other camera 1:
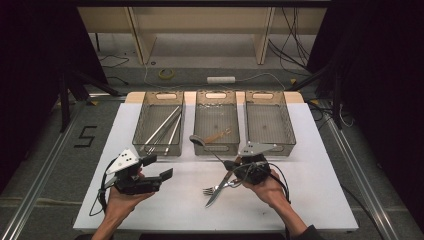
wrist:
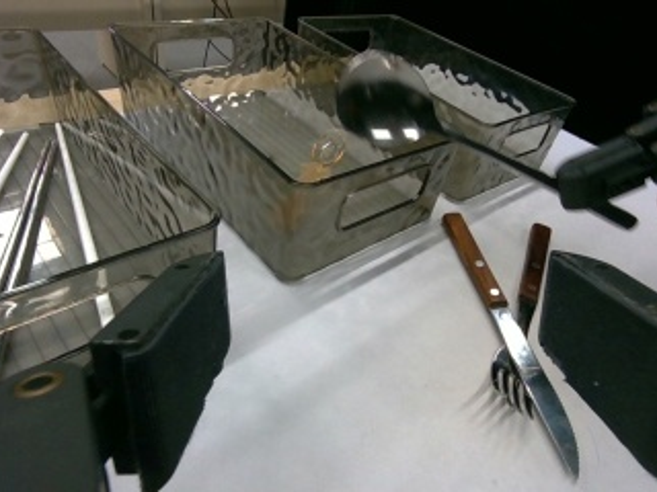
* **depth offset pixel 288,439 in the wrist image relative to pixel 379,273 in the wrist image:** -95 mm
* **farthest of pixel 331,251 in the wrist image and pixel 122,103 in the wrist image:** Pixel 122,103 in the wrist image
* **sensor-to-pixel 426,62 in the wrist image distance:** 539 mm
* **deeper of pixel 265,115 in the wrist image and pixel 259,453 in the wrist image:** Pixel 265,115 in the wrist image
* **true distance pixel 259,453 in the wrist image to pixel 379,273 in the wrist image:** 143 mm
